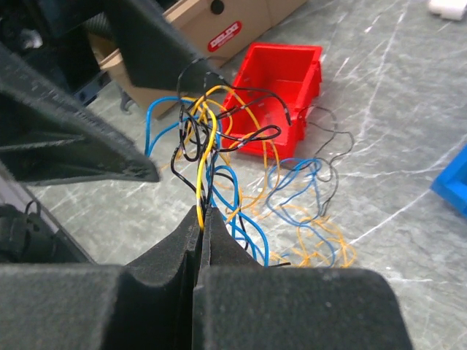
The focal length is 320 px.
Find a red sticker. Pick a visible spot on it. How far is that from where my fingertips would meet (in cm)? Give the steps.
Where the fingertips would meet: pixel (205, 213), depth ≈ 14.9 cm
Red sticker: pixel (221, 39), depth ≈ 57.9 cm
Forward = object depth - fingertip depth = 57.9 - 14.9 = 43.0 cm
Right of the fingertips ≈ 1.3 cm
Down from the fingertips ≈ -26.4 cm
Straight-line distance = √(forward² + right² + down²) = √(43.0² + 1.3² + (-26.4)²) = 50.5 cm
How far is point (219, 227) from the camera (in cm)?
11.1
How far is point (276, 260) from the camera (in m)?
0.443
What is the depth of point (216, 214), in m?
0.129
